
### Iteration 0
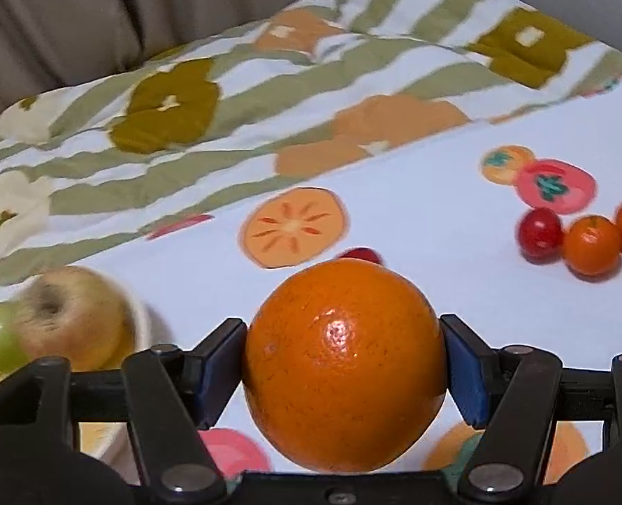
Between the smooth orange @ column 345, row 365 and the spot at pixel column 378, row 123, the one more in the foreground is the smooth orange @ column 345, row 365.

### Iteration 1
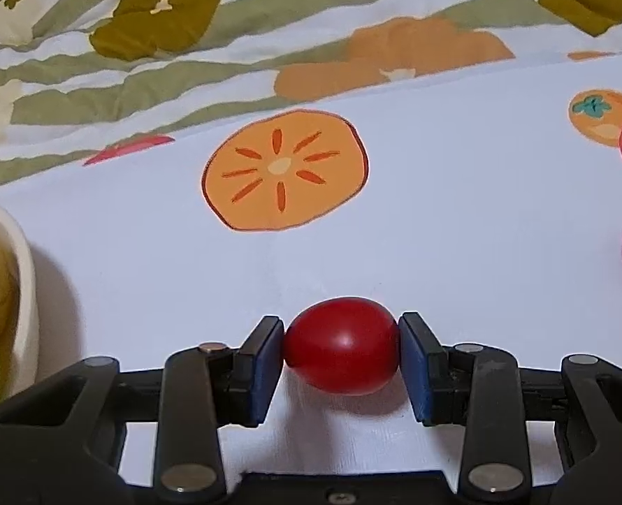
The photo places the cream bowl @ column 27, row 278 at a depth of 0.190 m.

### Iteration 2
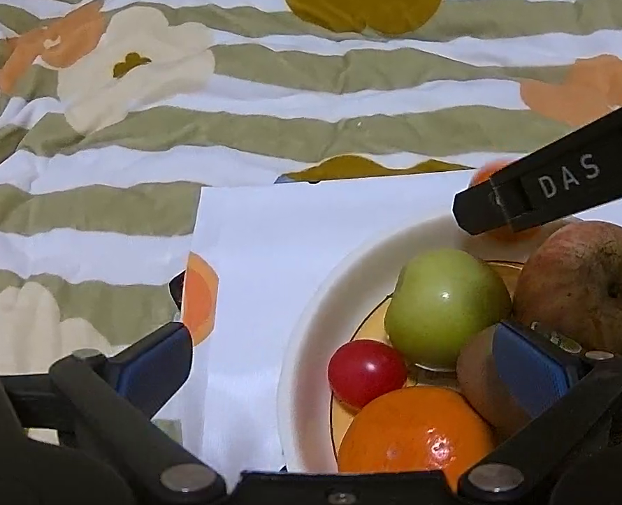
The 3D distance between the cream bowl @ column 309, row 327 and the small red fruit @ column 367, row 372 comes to 0.033 m.
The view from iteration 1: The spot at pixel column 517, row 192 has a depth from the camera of 0.213 m.
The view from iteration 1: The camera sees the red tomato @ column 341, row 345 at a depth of 0.141 m.
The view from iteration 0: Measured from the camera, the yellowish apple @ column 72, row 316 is 0.293 m away.
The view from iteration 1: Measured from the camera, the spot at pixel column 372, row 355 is 0.141 m away.
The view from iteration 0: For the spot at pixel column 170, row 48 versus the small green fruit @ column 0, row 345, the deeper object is the spot at pixel column 170, row 48.
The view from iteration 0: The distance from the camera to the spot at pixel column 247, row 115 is 0.860 m.
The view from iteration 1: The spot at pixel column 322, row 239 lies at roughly 0.218 m from the camera.
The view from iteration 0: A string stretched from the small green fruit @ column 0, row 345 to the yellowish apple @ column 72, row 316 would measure 0.081 m.
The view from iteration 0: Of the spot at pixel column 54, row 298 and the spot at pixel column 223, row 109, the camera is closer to the spot at pixel column 54, row 298.
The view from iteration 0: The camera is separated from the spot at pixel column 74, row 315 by 0.294 m.
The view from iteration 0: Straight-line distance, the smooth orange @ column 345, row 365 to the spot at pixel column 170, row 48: 1.319 m.
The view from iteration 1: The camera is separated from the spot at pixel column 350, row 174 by 0.240 m.
